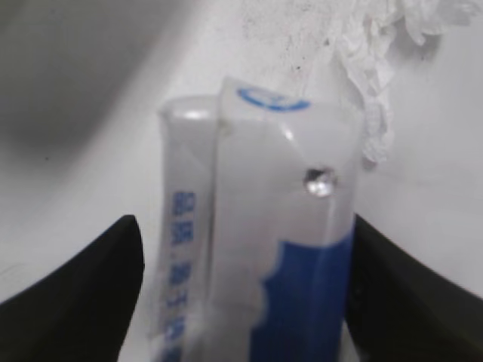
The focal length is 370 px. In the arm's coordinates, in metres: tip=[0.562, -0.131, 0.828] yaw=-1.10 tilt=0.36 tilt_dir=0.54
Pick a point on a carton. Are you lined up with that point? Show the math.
Carton: pixel (264, 249)
Spot straight below the gripper: (239, 244)
Error right in the image ≈ 0.005 m
Error up in the image ≈ 0.015 m
Image right, in the arm's axes = (cos(yaw), sin(yaw)) = (cos(-1.10), sin(-1.10)) = (0.454, -0.891)
Image up, in the arm's axes = (-sin(yaw), cos(yaw)) = (0.891, 0.454)
Move = error right × image right + error up × image up = 0.005 × (0.454, -0.891) + 0.015 × (0.891, 0.454) = (0.016, 0.002) m
New position = tip + move = (0.562, -0.131) + (0.016, 0.002) = (0.578, -0.129) m
Length of the move = √(0.016² + 0.002²) = 0.016 m
Lined up (within 0.02 m)? 0.016 < 0.02, so yes
